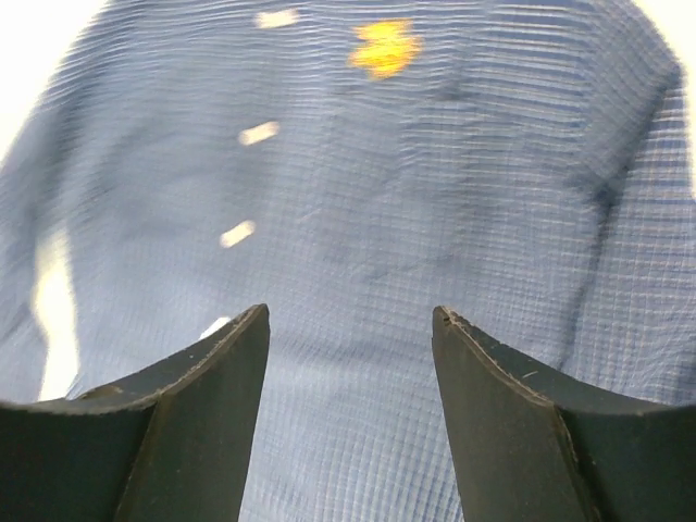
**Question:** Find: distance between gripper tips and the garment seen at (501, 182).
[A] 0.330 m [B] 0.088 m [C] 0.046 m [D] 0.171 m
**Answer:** [D]

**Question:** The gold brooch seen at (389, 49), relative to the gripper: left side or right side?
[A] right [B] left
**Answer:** [A]

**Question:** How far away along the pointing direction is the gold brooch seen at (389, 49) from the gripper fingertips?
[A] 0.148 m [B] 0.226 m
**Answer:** [B]

